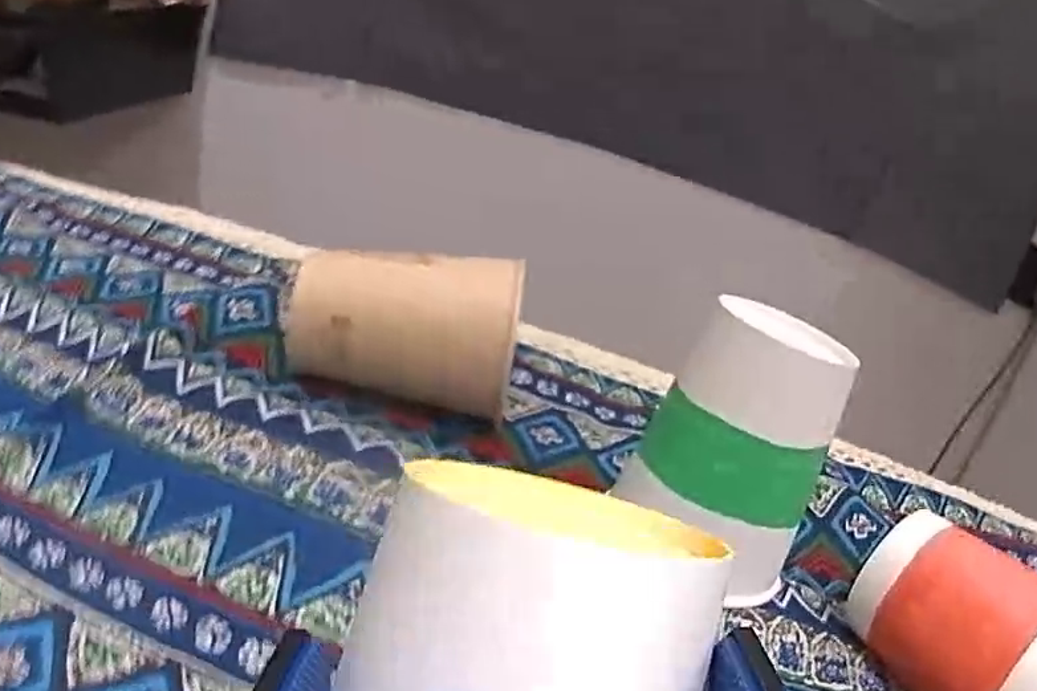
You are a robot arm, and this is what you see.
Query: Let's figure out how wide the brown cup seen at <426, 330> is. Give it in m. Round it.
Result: approx. 0.06 metres
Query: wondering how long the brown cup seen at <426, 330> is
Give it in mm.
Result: approx. 88 millimetres
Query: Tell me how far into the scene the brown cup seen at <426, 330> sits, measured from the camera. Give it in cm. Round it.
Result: approx. 30 centimetres
